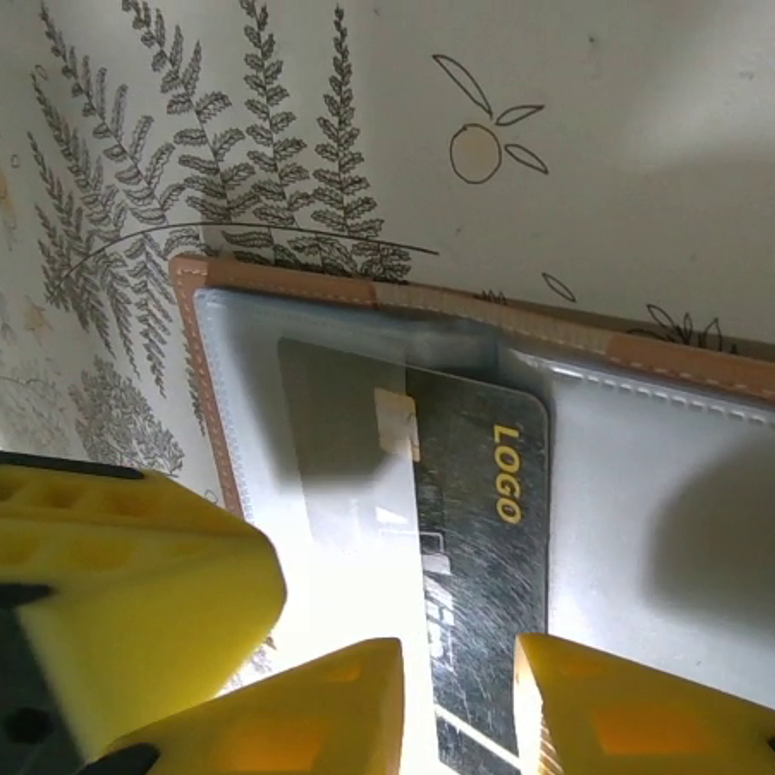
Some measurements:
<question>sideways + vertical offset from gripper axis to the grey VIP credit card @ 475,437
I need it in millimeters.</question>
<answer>Correction is 2 millimeters to the right and 27 millimeters up.</answer>
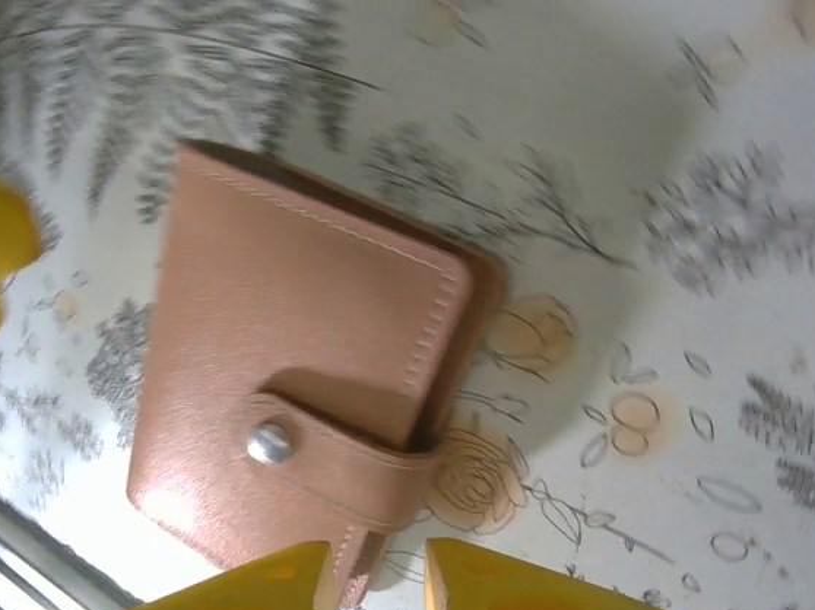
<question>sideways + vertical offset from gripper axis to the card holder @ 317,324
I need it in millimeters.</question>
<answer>Correction is 12 millimeters to the left and 26 millimeters up.</answer>
